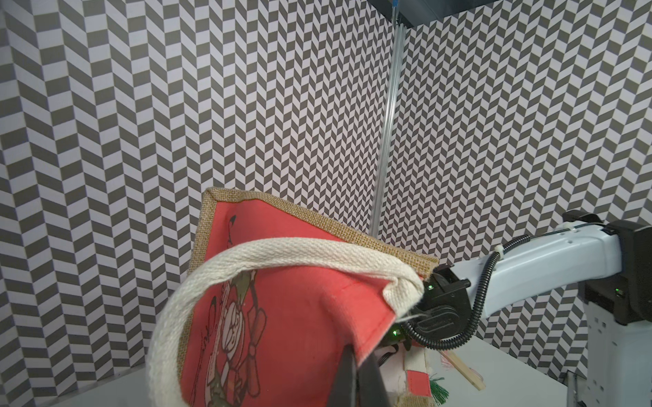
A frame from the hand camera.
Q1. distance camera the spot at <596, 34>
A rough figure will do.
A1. About 51 cm

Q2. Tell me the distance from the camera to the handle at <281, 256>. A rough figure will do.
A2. About 11 cm

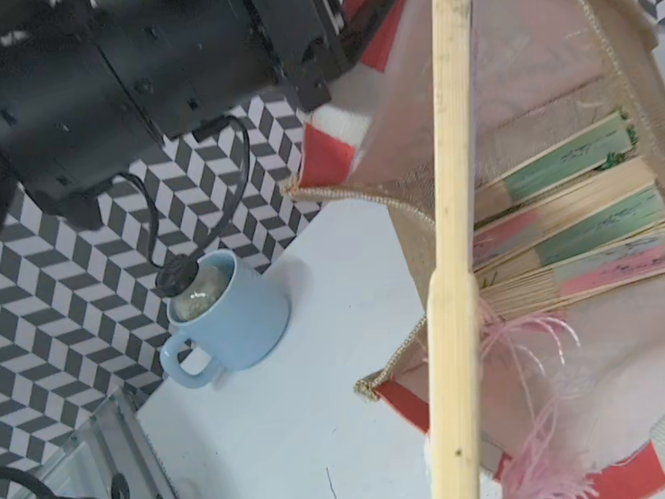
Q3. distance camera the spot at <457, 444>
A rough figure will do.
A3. About 8 cm

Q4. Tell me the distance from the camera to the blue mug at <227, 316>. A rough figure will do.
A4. About 58 cm

